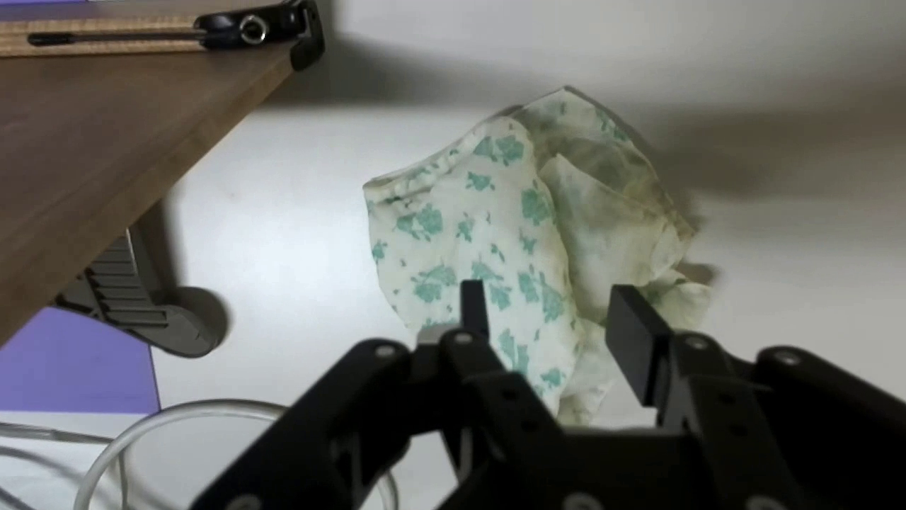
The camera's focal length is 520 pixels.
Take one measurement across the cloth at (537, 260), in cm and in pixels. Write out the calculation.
Real span ≈ 15.0 cm
Opposite edges: (459, 140), (613, 377)
Span in pixels = √((613 − 459)² + (377 − 140)²) = 283 px
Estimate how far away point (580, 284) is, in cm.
24.1
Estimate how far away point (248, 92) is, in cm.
19.9
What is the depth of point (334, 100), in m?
0.282
